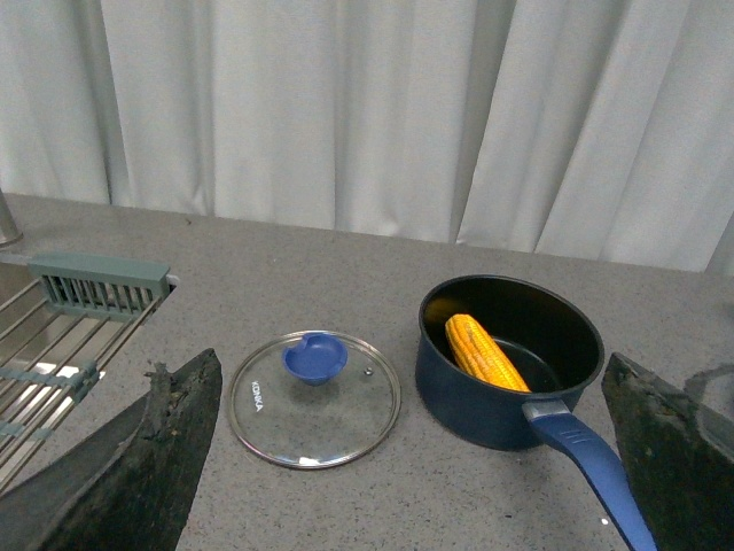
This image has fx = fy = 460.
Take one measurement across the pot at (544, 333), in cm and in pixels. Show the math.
Real size ≈ 12.5 cm
Opposite edges: (523, 448), (598, 333)
Size in pixels = √((598 - 523)² + (448 - 333)²) = 137 px
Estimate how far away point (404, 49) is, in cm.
58.9
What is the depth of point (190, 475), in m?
0.085
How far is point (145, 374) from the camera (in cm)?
46.9
